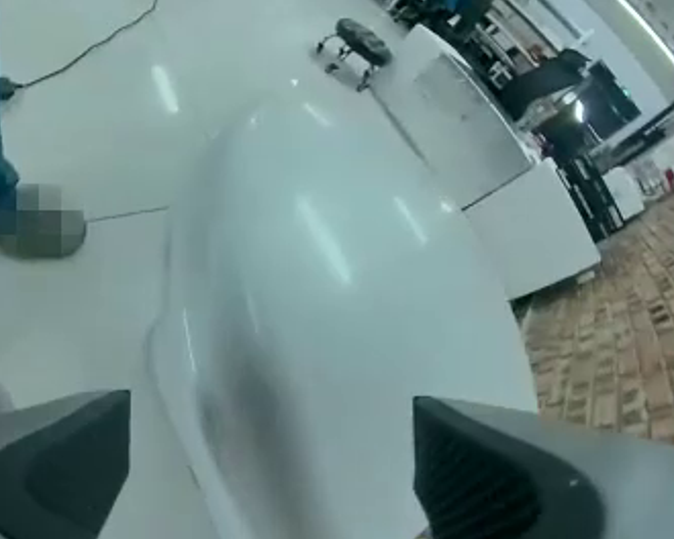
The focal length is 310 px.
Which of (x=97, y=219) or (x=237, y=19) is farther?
(x=237, y=19)

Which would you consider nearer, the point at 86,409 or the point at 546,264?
the point at 86,409

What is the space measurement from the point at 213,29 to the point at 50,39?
67.8cm

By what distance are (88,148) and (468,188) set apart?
155.6 centimetres

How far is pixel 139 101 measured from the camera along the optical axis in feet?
2.113

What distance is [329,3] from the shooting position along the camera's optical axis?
2199 mm

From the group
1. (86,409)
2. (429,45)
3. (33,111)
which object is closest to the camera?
(86,409)

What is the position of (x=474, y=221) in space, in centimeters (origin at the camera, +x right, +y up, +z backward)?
(69.1, 22.8, -151.3)

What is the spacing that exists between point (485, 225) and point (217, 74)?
4.460 feet

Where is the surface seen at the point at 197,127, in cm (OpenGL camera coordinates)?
(-37.5, 39.5, -73.2)

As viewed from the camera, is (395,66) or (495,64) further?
(495,64)

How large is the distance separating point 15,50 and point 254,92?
0.791m

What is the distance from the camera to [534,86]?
195.0 cm

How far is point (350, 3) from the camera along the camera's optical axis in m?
2.648

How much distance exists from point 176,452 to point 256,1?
212.3cm

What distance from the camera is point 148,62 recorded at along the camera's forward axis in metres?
0.712

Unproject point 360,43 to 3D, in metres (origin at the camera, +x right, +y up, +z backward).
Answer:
(0.157, 1.055, -1.261)

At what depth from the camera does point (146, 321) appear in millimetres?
471

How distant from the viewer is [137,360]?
43.8cm

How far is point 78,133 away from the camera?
502 millimetres

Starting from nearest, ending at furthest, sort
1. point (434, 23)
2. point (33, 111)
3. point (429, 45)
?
point (33, 111) < point (429, 45) < point (434, 23)

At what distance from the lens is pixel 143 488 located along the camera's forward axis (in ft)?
1.199

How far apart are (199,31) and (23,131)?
85.2 cm
